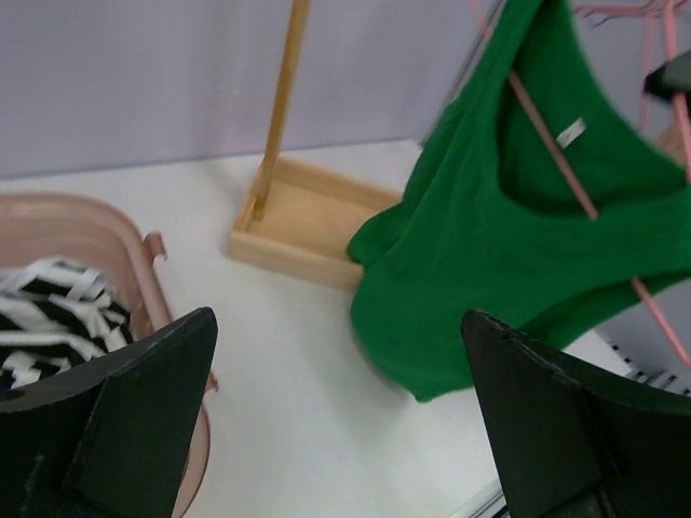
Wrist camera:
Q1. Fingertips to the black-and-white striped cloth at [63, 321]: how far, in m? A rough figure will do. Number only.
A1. 0.35

